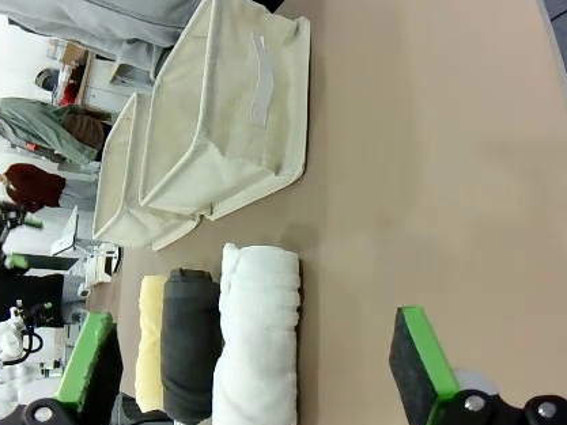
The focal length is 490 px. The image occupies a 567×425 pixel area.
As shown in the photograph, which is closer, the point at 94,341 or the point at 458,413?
the point at 458,413

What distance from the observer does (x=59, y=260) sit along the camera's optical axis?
2.533 metres

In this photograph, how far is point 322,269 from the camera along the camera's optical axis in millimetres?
494

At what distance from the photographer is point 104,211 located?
98.3cm

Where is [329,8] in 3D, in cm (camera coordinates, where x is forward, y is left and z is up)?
(56.2, -5.8, 24.7)

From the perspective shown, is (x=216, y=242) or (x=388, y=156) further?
(x=216, y=242)

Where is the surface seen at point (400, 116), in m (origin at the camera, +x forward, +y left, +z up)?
(0.429, -0.106, 0.086)

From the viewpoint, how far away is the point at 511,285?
0.997 feet

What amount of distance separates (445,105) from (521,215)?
4.72 inches

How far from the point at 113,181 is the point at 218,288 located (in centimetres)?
43.5

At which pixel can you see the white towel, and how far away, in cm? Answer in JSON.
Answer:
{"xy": [257, 349], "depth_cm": 46.6}

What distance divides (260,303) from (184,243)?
1.378 ft

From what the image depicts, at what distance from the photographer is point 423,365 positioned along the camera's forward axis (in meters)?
0.109

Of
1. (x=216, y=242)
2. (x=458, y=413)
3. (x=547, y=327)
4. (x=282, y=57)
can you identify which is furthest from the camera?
(x=216, y=242)

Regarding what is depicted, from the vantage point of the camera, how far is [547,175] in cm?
29.2

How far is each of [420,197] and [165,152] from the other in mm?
471

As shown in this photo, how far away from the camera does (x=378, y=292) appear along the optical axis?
16.43 inches

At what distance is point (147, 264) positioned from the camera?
1072mm
